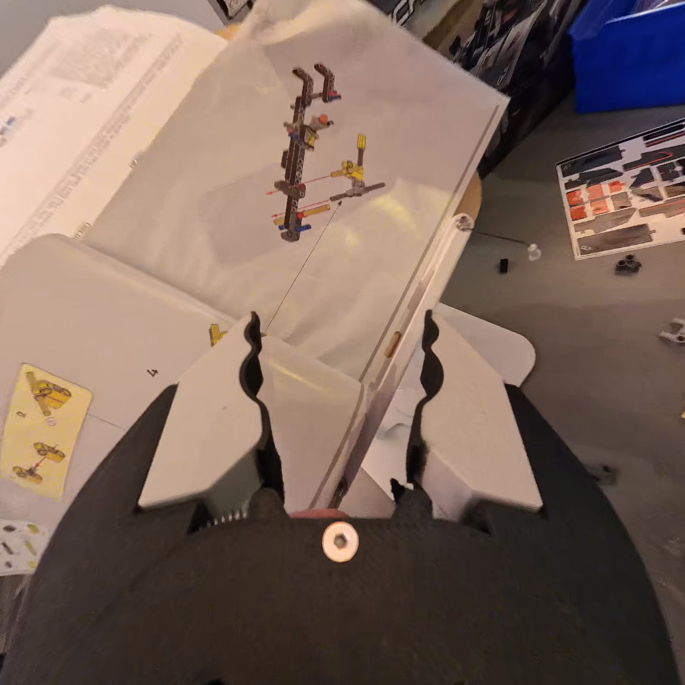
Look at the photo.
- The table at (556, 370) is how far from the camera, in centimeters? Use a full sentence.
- The table at (556, 370) appears at a camera distance of 28.6 cm.
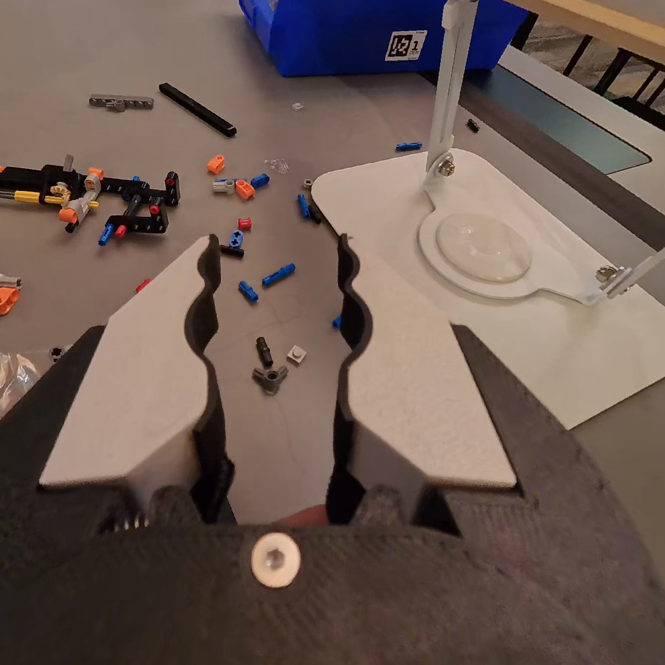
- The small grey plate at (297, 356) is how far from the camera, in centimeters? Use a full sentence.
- The small grey plate at (297, 356) appears at a camera distance of 22.0 cm.
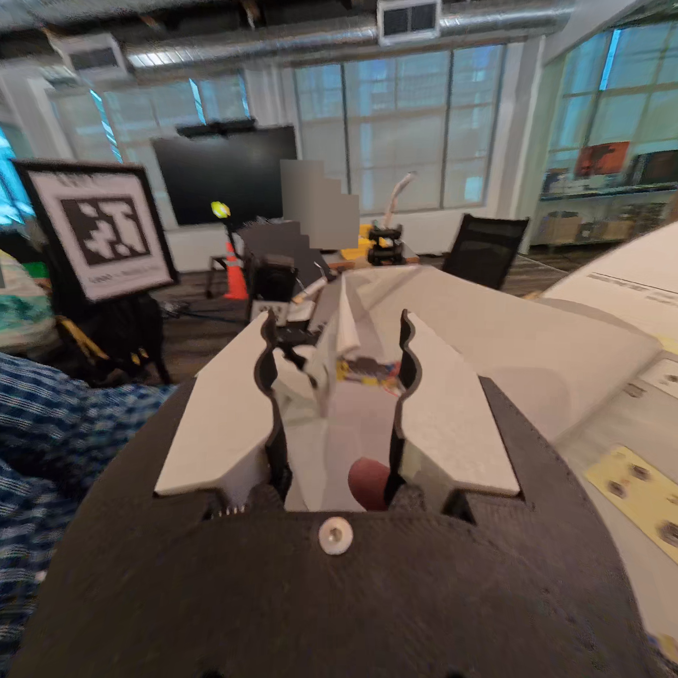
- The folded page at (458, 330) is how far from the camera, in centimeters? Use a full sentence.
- The folded page at (458, 330) appears at a camera distance of 23.8 cm.
